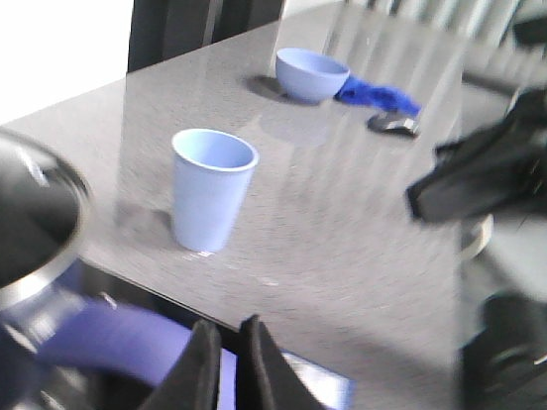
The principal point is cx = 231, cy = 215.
- The camera defines the axes x right, y down, z forward. What's the position of the pale blue cup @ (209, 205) relative to it in millimetres?
= [-21, -10, 461]
